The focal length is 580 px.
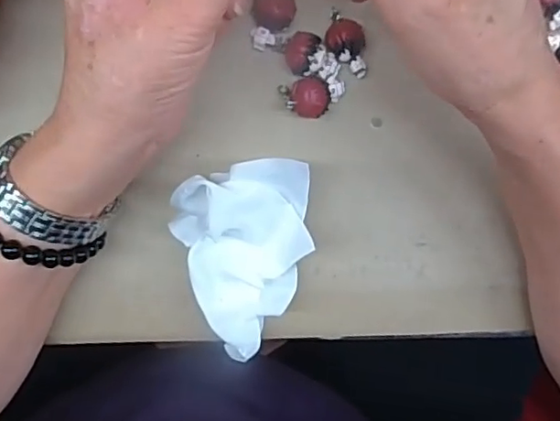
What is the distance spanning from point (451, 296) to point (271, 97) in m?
0.15

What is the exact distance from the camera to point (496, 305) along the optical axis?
32.6 cm

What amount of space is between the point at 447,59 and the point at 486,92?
2.1 centimetres

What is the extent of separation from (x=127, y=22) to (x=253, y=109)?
106 mm

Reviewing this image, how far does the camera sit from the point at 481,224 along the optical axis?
31.3 centimetres

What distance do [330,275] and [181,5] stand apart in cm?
16.2

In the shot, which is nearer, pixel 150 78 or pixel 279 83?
pixel 150 78

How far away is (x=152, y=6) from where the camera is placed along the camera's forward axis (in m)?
0.20

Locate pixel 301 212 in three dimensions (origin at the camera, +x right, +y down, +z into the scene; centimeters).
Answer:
(1.0, 0.1, 27.8)

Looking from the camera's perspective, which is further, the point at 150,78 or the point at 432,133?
the point at 432,133

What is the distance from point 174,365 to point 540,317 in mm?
253

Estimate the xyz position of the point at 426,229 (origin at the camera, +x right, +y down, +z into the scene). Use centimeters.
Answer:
(7.9, 1.0, 31.1)

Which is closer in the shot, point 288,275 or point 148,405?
point 288,275

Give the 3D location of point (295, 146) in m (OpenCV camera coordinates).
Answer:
(0.008, -0.033, 0.304)

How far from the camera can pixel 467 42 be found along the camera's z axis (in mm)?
211

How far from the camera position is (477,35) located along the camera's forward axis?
0.686 ft

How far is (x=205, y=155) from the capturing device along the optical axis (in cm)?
29.8

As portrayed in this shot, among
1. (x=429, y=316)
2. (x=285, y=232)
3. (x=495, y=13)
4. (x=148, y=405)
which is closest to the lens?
(x=495, y=13)

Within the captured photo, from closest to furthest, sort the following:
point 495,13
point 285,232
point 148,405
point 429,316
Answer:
point 495,13 < point 285,232 < point 429,316 < point 148,405

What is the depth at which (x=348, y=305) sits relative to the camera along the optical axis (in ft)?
1.03

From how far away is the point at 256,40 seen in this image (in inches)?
11.47

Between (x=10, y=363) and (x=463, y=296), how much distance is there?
9.28 inches

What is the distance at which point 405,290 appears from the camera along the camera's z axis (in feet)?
1.03
